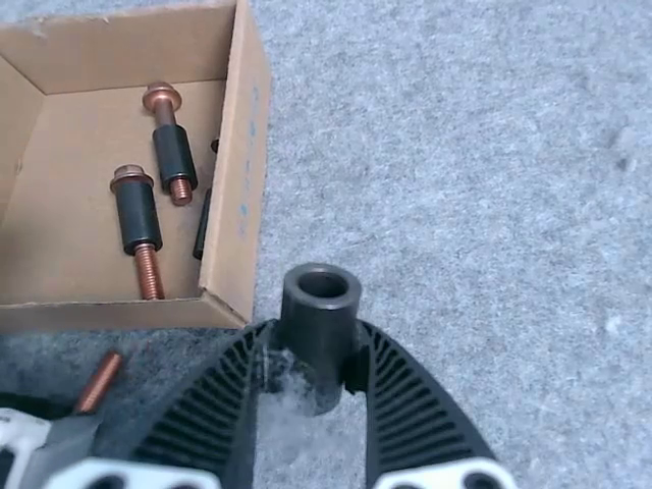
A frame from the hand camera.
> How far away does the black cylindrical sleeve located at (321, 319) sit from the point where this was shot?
around 10.6 centimeters
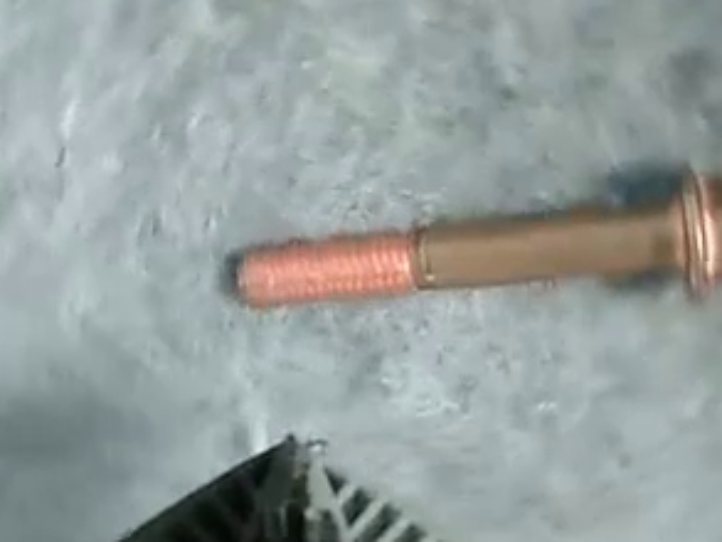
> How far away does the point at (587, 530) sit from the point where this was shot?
around 17.7 centimeters
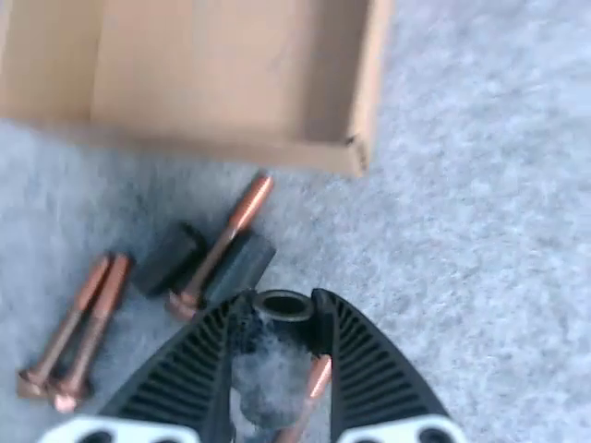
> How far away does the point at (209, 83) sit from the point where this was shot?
around 20.2 centimeters
